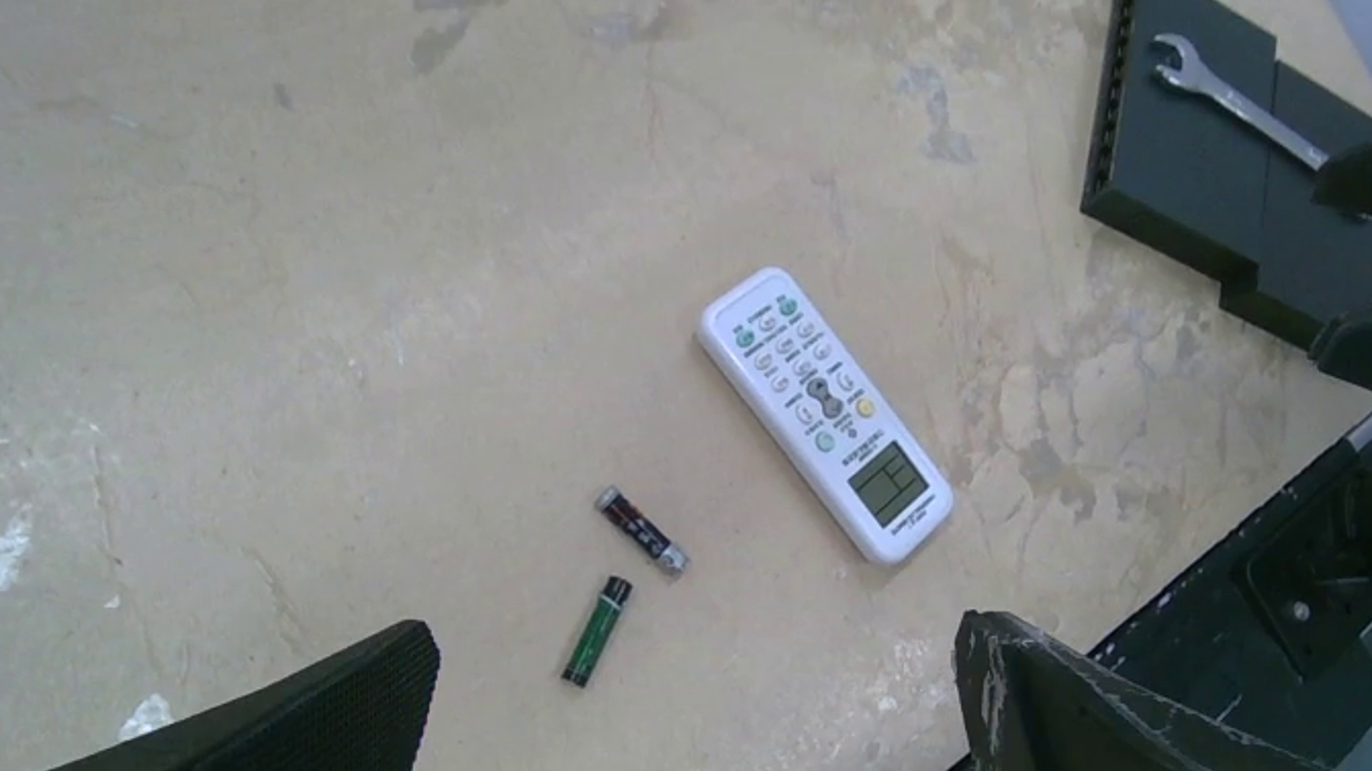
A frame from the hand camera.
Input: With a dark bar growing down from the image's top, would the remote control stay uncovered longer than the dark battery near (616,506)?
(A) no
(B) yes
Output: (A) no
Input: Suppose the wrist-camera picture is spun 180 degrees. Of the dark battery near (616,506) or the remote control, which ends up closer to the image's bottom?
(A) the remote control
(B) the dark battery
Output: (A) the remote control
